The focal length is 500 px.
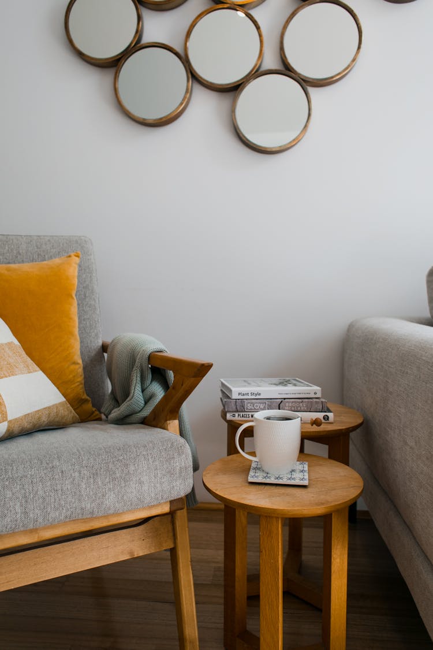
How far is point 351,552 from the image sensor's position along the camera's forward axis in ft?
4.25

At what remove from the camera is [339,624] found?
2.59 ft

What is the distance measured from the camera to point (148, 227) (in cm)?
158

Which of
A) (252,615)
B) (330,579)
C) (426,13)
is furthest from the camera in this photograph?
(426,13)

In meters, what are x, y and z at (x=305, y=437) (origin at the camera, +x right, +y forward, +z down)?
(0.18, 1.02, 0.23)

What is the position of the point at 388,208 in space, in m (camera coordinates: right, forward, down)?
(0.52, 1.52, -0.35)

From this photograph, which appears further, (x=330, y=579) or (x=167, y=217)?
(x=167, y=217)

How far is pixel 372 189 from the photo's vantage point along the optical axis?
59.8 inches

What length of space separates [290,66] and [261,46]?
0.11m

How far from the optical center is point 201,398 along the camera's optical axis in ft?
5.23

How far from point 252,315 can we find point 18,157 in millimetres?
897

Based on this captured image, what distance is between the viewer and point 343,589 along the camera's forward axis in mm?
792

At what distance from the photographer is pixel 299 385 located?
1.19m

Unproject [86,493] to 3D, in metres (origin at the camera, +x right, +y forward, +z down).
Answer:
(-0.20, 0.78, 0.26)

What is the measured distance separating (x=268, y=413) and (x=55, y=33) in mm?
1386

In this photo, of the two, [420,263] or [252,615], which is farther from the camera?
[420,263]

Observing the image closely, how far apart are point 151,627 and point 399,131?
1.45 meters

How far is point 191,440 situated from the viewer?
3.93 ft

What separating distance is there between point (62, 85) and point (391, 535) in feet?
5.04

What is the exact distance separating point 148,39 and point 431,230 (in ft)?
3.41

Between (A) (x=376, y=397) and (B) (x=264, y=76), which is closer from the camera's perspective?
(A) (x=376, y=397)

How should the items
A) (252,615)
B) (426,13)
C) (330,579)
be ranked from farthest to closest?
(426,13) > (252,615) > (330,579)

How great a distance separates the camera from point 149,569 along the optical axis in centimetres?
123
